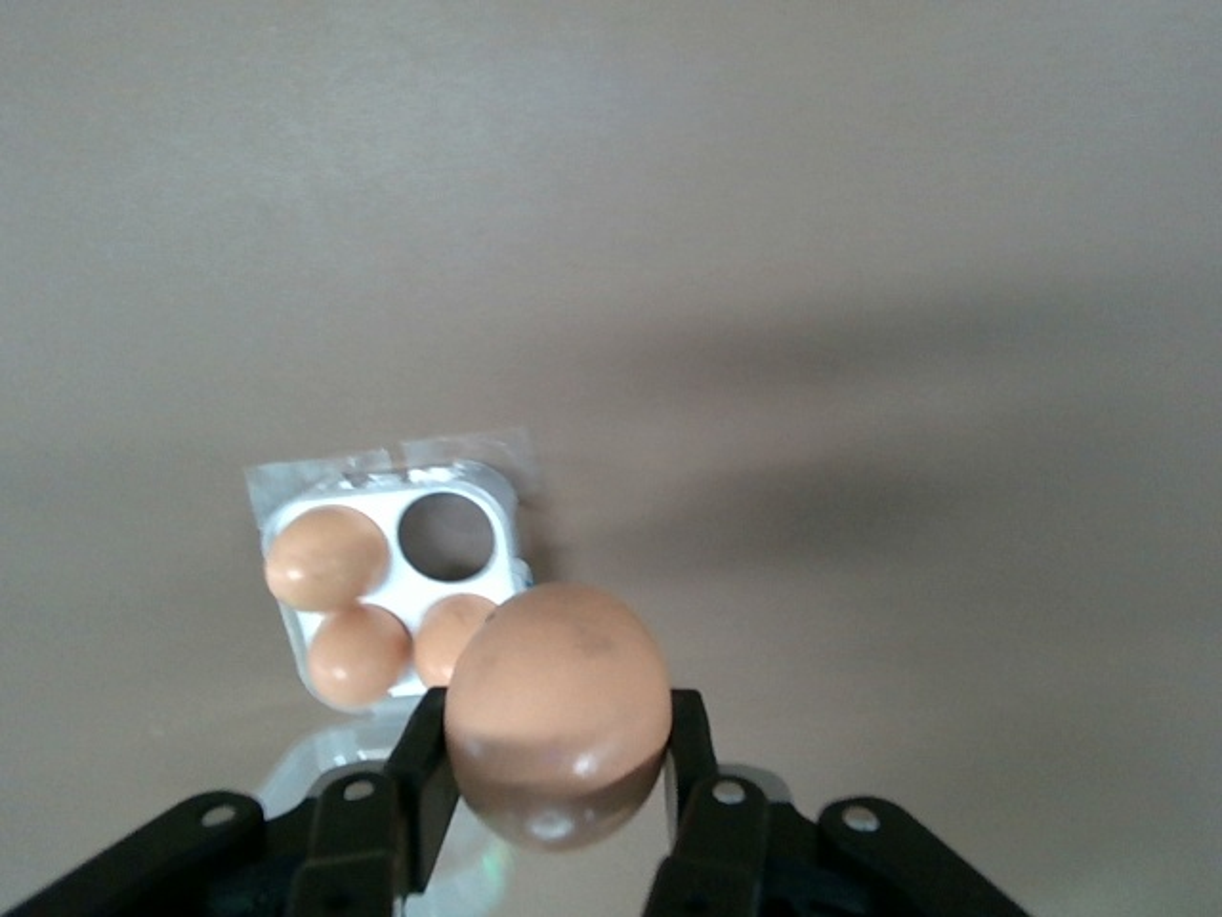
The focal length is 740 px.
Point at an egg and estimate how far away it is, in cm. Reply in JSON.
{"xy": [558, 698], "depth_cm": 13.5}
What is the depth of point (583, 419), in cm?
31.9
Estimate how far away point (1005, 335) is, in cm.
30.2
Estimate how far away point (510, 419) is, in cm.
32.0
